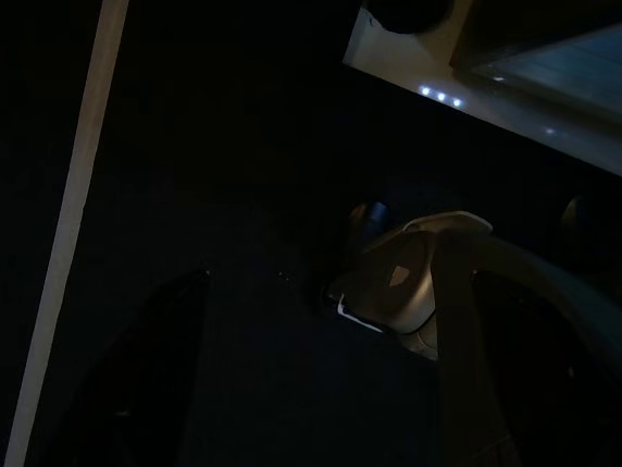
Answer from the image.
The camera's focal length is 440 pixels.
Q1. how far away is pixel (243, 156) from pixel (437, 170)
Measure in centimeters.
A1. approx. 28.4 cm

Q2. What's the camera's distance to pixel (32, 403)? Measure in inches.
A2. approx. 27.7 in

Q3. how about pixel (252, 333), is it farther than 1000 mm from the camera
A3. no

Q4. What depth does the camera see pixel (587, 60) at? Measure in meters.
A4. approx. 0.474 m

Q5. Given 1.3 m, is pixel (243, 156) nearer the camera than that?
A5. yes

